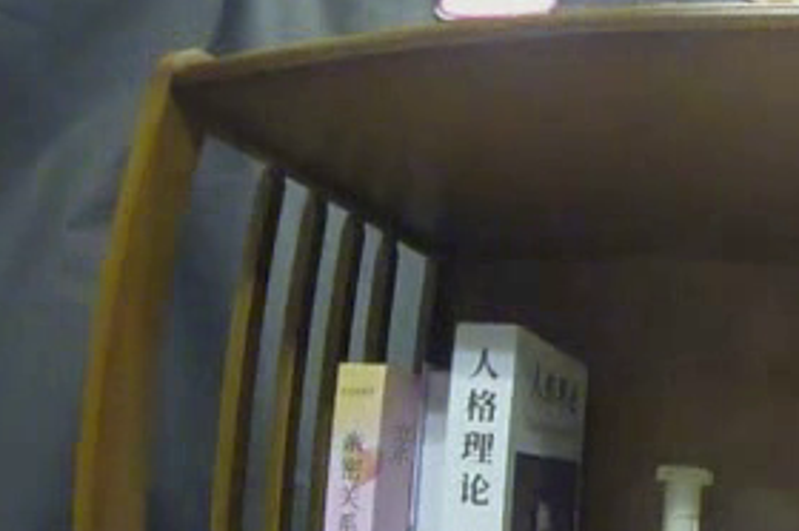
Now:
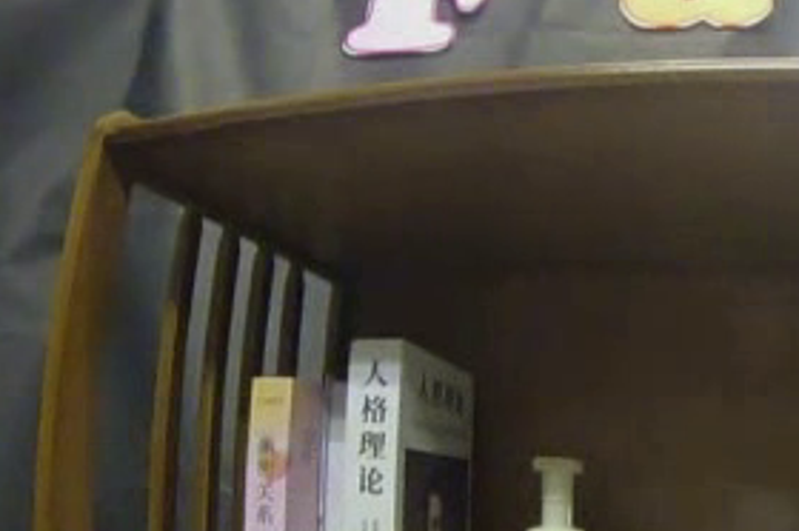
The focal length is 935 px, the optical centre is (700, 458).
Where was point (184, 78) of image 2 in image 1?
[266, 35]
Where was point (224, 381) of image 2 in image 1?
[304, 362]
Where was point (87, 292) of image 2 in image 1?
[146, 249]
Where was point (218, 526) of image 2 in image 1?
[291, 527]
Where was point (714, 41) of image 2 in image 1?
out of view
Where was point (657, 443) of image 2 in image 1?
[794, 456]
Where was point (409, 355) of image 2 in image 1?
[523, 344]
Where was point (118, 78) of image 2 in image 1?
[197, 36]
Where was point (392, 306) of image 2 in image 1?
[497, 290]
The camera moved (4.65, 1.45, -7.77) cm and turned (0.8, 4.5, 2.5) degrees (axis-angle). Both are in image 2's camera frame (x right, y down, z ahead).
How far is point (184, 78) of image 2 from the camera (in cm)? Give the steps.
Match in image 1: (266, 35)
Lens distortion: too large to triangulate
Estimated depth ≈ 117.3 cm
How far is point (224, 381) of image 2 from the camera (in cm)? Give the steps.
Match in image 1: (304, 362)
Lens distortion: too large to triangulate
Estimated depth ≈ 56.9 cm
